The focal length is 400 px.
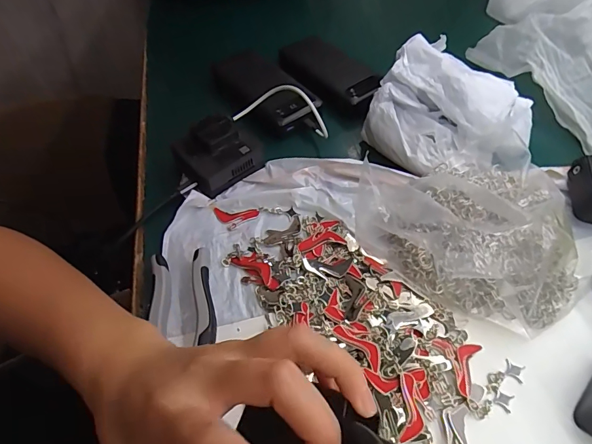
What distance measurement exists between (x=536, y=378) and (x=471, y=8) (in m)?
0.919

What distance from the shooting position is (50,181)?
3.066 ft

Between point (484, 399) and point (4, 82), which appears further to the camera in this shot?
point (4, 82)

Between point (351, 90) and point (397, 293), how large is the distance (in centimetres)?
26.8

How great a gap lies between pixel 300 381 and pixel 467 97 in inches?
13.57

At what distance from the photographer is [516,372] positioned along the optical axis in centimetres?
31.0

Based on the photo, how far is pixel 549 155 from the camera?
0.481 m

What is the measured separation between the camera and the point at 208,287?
1.164ft

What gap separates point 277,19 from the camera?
78.3 centimetres

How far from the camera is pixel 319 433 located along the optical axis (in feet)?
0.499

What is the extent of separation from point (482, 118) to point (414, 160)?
2.90 inches

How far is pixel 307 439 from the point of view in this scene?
15.2 cm

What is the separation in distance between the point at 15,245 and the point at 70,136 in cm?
68.8

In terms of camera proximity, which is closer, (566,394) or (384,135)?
(566,394)

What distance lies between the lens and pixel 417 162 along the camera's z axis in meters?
0.411

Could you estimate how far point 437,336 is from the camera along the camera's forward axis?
32.4cm

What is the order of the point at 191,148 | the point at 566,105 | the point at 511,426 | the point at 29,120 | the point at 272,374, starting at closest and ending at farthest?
1. the point at 272,374
2. the point at 511,426
3. the point at 191,148
4. the point at 566,105
5. the point at 29,120

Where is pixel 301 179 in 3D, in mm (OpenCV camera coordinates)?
(6, -45, 424)

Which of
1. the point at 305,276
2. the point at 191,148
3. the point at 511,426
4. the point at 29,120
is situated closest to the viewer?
the point at 511,426

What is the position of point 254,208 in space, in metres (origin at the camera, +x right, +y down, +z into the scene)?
(-0.043, -0.014, 0.409)

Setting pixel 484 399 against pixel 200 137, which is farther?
pixel 200 137

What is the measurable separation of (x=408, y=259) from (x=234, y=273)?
16.0 centimetres

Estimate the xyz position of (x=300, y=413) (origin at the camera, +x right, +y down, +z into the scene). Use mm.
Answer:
(2, 75, 155)
